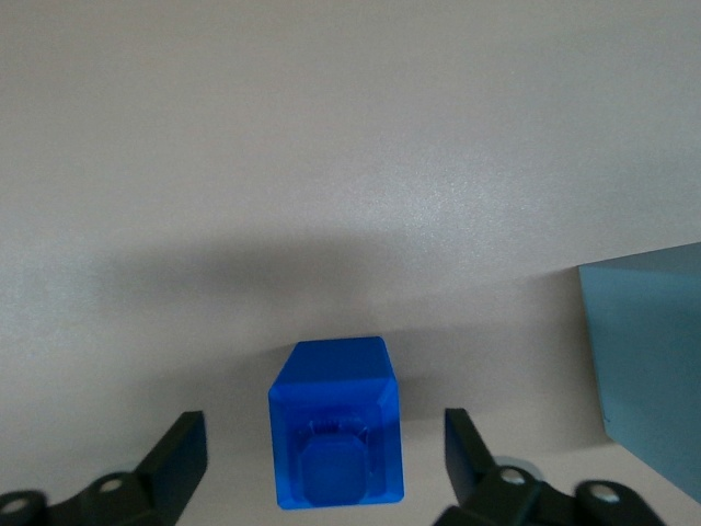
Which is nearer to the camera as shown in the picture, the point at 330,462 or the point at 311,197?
the point at 330,462

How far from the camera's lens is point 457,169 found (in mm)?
214

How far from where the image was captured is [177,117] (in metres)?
0.213

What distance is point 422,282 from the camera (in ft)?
0.707

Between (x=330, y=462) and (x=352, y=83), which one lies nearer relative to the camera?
(x=330, y=462)

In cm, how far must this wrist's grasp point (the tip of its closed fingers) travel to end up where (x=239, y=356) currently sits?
8.0

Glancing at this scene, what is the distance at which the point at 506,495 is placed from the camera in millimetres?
89

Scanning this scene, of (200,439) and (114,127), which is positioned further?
(114,127)

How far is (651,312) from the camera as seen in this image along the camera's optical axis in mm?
162

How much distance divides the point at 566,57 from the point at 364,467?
0.701 feet

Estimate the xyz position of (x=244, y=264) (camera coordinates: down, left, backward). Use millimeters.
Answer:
(0, 56, -215)

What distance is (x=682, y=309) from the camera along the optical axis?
14.5 centimetres

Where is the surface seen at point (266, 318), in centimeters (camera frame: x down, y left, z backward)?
(2.8, 4.5, -21.6)

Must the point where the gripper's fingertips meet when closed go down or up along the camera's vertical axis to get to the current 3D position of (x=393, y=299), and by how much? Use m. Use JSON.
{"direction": "up", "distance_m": 0.035}

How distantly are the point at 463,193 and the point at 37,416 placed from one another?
24.9 cm

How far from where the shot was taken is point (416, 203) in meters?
0.214

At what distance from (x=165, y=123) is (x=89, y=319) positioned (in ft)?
0.355

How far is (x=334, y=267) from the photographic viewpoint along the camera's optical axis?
215mm

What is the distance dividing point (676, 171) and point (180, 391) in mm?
279

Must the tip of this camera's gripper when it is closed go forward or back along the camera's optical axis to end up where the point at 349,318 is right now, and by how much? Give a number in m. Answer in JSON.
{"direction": "forward", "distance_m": 0.061}

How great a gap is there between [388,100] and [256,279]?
113 millimetres

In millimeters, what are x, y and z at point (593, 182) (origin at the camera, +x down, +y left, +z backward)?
(-41, -121, -214)

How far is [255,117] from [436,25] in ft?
0.336

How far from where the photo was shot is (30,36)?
21.1 centimetres

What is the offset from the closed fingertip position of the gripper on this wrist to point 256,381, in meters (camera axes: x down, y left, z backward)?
(0.008, 0.041, -0.062)
